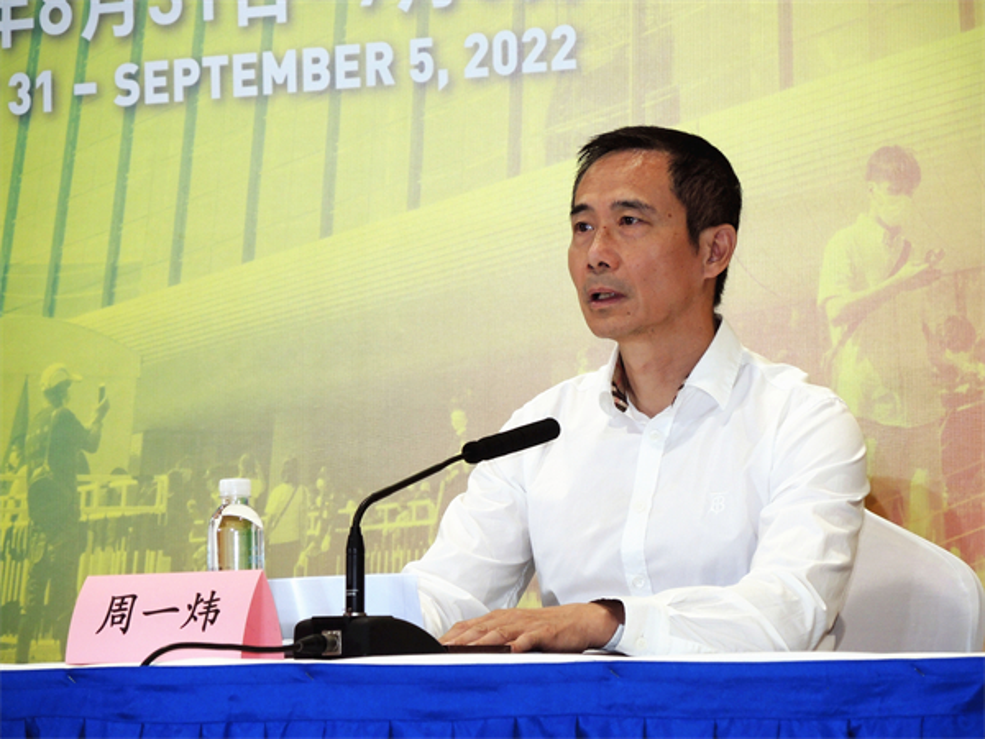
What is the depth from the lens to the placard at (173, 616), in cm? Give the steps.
Opposite edges: (70, 621), (277, 613)
True size across the line of sight ≈ 21.4 cm
Size in pixels = √((277 − 70)² + (621 − 613)²) = 207 px
Focal length ≈ 4310 px
Distance from the camera = focal length × true size ÷ size in pixels = 4310 × 21.4 ÷ 207 = 445.6 cm
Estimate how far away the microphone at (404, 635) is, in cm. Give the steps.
Opposite edges: (294, 655), (557, 420)
True size across the line of sight ≈ 36.5 cm
Size in pixels = √((557 − 294)² + (655 − 420)²) = 353 px
Distance from the camera = focal length × true size ÷ size in pixels = 4310 × 36.5 ÷ 353 = 445.7 cm
